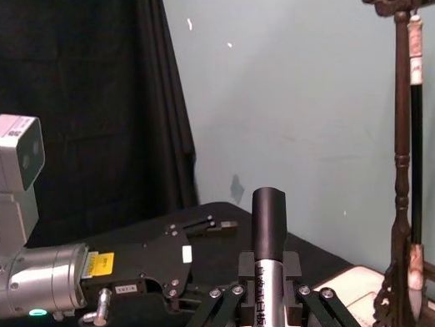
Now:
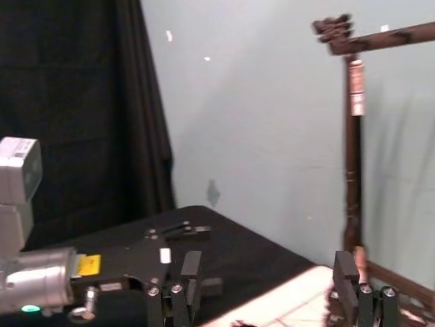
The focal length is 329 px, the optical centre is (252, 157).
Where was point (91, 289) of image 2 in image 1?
[104, 292]
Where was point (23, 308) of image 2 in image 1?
[29, 311]
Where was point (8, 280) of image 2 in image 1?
[12, 280]
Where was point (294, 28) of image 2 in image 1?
[326, 1]
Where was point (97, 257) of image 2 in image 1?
[111, 255]
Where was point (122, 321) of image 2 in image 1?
[142, 325]
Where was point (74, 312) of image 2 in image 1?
[85, 317]
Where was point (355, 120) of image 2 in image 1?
[410, 92]
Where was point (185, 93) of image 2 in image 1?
[206, 84]
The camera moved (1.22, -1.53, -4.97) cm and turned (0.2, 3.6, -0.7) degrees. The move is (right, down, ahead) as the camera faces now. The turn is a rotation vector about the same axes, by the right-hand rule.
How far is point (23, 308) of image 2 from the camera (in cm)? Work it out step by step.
Same point in image 1: (29, 311)
Lens distortion: small
Corrected for the turn = (29, 311) rotated by (-0.2, -3.6, 0.7) degrees = (-5, 317)
Parallax in x = -5 - 23 = -28 px
Pixels from centre = -5 - 252 = -257 px
Depth = (focal length * move right - pixels from centre * move ahead) / parallax = (329 * 1.22 - (-257) * (-4.97)) / (-28) = (401.38 - 1277.29) / (-28) = -875.91 / (-28) = 31.3 cm
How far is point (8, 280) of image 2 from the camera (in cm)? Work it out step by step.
Same point in image 1: (12, 280)
Lens distortion: small
Corrected for the turn = (12, 280) rotated by (-0.2, -3.6, 0.7) degrees = (-23, 284)
Parallax in x = -23 - 8 = -31 px
Pixels from centre = -23 - 252 = -275 px
Depth = (focal length * move right - pixels from centre * move ahead) / parallax = (329 * 1.22 - (-275) * (-4.97)) / (-31) = (401.38 - 1366.75) / (-31) = -965.37 / (-31) = 31.1 cm
